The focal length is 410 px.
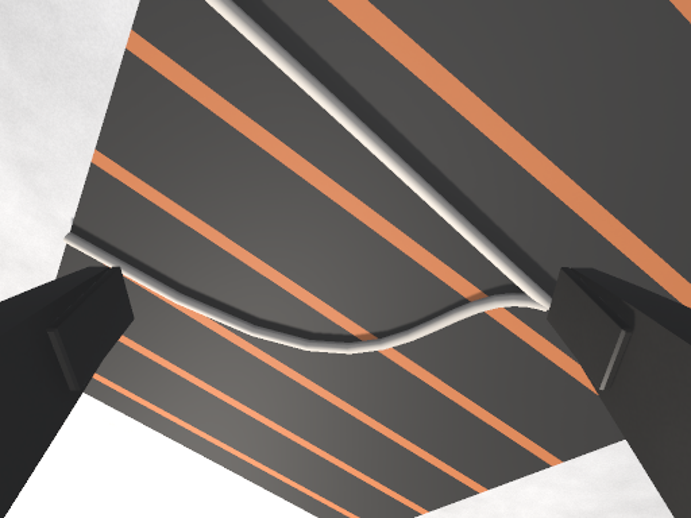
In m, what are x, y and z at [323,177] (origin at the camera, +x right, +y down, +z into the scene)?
(-0.008, -0.029, 0.147)

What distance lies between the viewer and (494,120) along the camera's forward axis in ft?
0.411

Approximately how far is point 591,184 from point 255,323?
14.9cm

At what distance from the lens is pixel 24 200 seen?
184 mm

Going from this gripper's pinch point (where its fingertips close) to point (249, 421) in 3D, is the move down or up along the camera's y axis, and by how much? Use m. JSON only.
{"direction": "down", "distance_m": 0.090}

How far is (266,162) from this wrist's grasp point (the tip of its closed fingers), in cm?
6.7

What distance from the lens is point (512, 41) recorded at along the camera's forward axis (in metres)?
0.113

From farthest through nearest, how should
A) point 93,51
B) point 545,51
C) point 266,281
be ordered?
point 266,281 > point 93,51 > point 545,51

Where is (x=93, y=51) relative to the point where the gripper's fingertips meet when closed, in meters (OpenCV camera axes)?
(-0.084, -0.078, 0.034)

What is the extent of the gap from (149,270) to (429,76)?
0.148m

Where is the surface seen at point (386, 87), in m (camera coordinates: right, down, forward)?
(0.013, -0.052, 0.126)

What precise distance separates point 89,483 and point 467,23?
1.456 feet

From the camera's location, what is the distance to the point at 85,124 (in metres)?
0.156

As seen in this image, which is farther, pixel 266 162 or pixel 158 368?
pixel 158 368

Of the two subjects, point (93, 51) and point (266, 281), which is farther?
point (266, 281)

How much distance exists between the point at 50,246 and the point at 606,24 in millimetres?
234

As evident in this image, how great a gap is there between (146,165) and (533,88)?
0.137 metres

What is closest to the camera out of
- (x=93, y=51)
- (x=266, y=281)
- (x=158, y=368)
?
(x=93, y=51)

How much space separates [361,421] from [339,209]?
0.431ft

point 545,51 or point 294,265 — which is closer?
point 545,51

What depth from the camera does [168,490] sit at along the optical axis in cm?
33.8

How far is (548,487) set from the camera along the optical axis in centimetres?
23.1

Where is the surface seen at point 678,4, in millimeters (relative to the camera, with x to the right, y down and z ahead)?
(82, -63, 102)

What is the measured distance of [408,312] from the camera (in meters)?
0.176

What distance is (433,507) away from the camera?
26.7 cm

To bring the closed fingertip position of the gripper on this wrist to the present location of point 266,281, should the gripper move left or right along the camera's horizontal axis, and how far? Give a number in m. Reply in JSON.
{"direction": "left", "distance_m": 0.034}

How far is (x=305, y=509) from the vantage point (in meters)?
0.305
